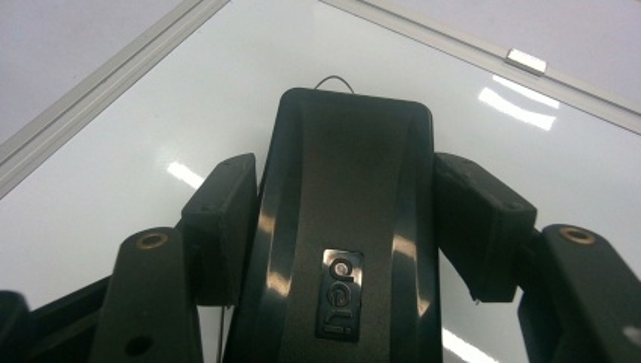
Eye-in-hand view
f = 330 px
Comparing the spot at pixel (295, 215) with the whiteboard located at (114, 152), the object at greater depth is the whiteboard located at (114, 152).
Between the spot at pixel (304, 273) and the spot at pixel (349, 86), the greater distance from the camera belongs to the spot at pixel (349, 86).
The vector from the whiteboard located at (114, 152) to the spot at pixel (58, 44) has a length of 0.08 m.
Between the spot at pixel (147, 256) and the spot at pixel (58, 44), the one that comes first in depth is the spot at pixel (147, 256).
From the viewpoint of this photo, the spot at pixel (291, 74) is 0.15 m away.
